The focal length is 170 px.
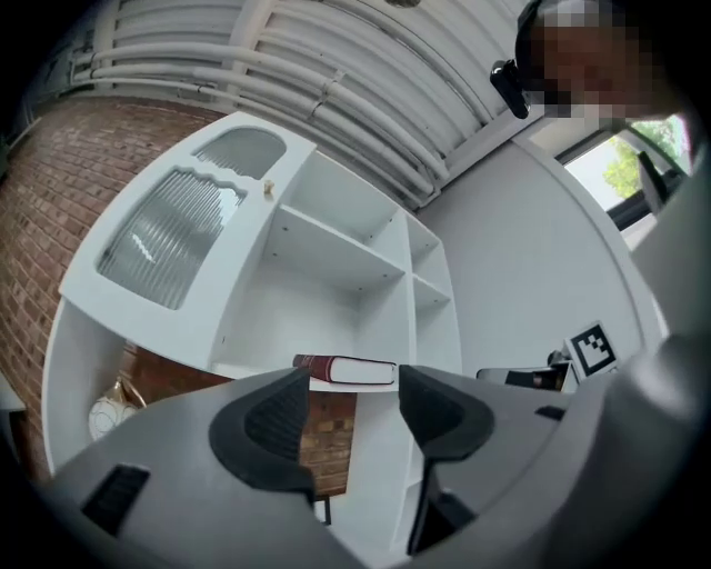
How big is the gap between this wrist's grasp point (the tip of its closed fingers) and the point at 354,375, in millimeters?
202

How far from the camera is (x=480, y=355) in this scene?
0.728 metres

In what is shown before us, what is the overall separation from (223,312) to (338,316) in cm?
41.8

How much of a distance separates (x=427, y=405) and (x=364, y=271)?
45.7 cm

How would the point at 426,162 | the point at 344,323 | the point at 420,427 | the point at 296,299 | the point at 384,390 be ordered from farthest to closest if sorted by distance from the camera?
the point at 426,162, the point at 344,323, the point at 296,299, the point at 384,390, the point at 420,427

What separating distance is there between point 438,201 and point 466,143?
57.5cm

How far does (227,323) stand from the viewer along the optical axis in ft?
0.782

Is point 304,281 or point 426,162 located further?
point 426,162

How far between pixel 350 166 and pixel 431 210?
2.627 feet

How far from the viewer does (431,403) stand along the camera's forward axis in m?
0.062

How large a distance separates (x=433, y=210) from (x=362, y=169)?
71.3 cm

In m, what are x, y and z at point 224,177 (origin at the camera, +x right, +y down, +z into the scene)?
(-0.257, -0.211, 0.246)

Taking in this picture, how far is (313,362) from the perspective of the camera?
0.979 ft

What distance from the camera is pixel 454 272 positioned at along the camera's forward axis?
1022 mm

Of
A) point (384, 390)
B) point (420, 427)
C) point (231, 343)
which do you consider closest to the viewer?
point (420, 427)

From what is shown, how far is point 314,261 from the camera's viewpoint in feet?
1.605

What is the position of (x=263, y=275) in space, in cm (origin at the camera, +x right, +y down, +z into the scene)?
(-28.7, -3.0, 48.3)

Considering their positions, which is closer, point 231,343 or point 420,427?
point 420,427

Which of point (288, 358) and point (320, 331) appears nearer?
point (288, 358)

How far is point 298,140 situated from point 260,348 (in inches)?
24.87

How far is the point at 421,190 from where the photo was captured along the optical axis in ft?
3.729

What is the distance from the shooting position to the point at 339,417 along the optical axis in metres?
0.514

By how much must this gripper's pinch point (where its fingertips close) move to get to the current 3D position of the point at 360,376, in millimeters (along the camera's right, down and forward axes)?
(0, 115, 174)

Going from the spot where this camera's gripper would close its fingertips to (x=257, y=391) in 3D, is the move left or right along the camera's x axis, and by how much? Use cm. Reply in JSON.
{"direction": "left", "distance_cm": 4.9}

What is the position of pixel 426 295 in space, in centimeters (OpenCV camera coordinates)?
(26.7, 4.0, 61.1)

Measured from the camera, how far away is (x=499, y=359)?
0.642 m

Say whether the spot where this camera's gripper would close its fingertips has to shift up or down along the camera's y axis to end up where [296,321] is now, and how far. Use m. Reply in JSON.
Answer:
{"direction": "down", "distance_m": 0.062}
